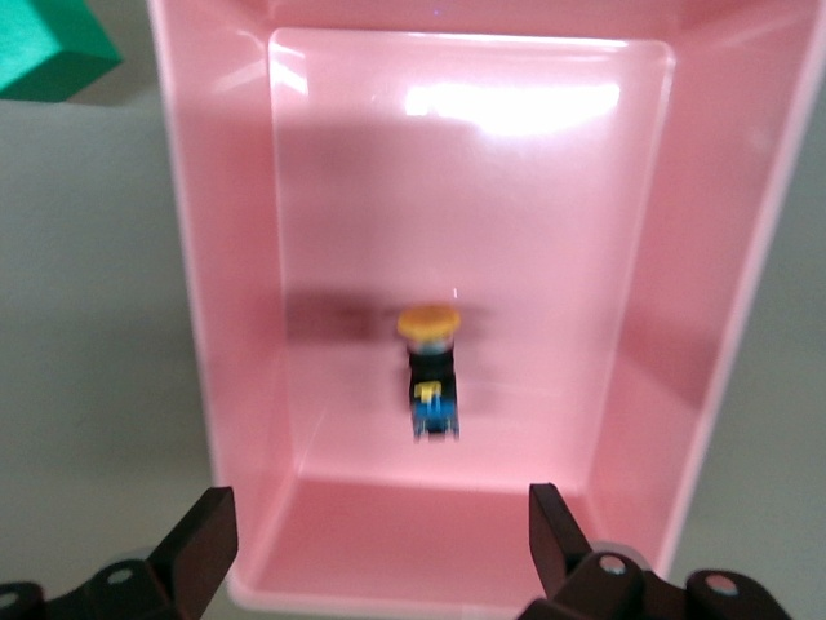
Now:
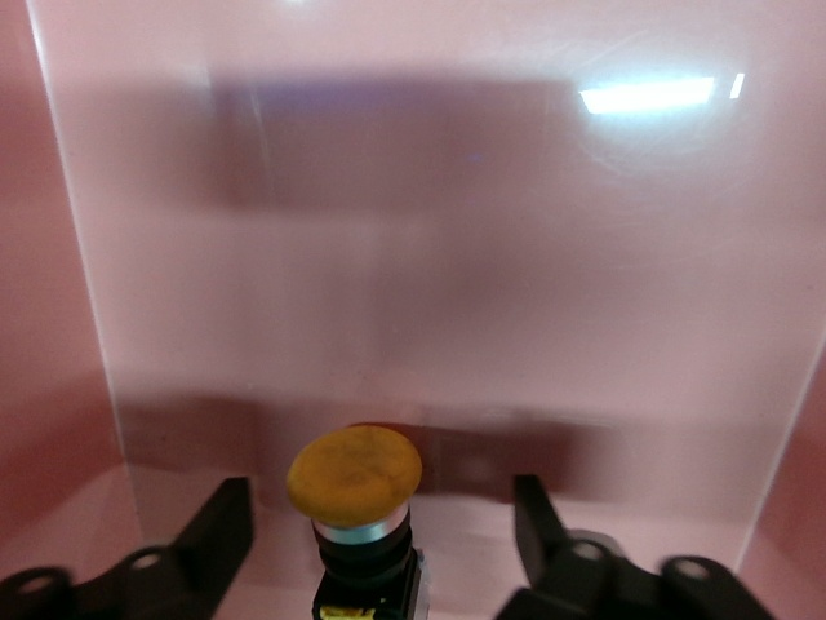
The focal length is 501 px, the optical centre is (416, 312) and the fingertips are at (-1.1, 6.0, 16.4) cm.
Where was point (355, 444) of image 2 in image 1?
[426, 309]
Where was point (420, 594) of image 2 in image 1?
[455, 398]
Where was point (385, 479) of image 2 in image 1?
[444, 320]
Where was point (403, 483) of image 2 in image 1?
[452, 327]
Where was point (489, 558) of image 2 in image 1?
[488, 380]
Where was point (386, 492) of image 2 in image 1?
[445, 326]
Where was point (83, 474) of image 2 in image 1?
[274, 344]
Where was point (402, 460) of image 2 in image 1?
[450, 314]
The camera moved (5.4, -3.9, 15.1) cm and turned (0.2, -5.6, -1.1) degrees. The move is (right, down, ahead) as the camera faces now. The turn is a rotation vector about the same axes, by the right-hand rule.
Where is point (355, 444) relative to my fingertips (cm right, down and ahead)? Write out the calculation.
In image 1: (426, 309)
Lens distortion: small
Without the rotation = (426, 309) rotated by (-0.2, 5.6, 1.1) degrees = (475, 311)
Parallax in y = 311 - 444 = -133 px
Pixels from centre = 311 - 312 = -1 px
Depth = (focal length * move down - pixels from centre * move ahead) / parallax = (501 * (-3.9) - (-1) * 15.1) / (-133) = (-1953.9 - (-15.1)) / (-133) = -1938.8 / (-133) = 14.6 cm
Right of the camera = (x - centre x) * depth / focal length = (355 - 416) * 14.6 / 501 = -1.8 cm
Down from the camera = (y - centre y) * depth / focal length = (444 - 312) * 14.6 / 501 = 3.8 cm
Offset = (right, down, depth) - fingertips = (-1.8, 3.8, 14.6) - (-1.1, 6.0, 16.4) = (-0.7, -2.2, -1.8) cm
If I closed now, would that point be between the fingertips? no
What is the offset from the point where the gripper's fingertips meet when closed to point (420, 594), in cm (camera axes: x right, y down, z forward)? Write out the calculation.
In image 1: (455, 398)
Lens distortion: small
Without the rotation = (455, 398) rotated by (-0.2, 5.6, 1.1) degrees = (503, 402)
Parallax in y = 402 - 594 = -192 px
Pixels from centre = 402 - 312 = 90 px
Depth = (focal length * move down - pixels from centre * move ahead) / parallax = (501 * (-3.9) - 90 * 15.1) / (-192) = (-1953.9 - 1359) / (-192) = -3312.9 / (-192) = 17.3 cm
Right of the camera = (x - centre x) * depth / focal length = (420 - 416) * 17.3 / 501 = 0.1 cm
Down from the camera = (y - centre y) * depth / focal length = (594 - 312) * 17.3 / 501 = 9.7 cm
Offset = (right, down, depth) - fingertips = (0.1, 9.7, 17.3) - (-1.1, 6.0, 16.4) = (1.2, 3.7, 0.9) cm
If I closed now, would that point be between the fingertips? no
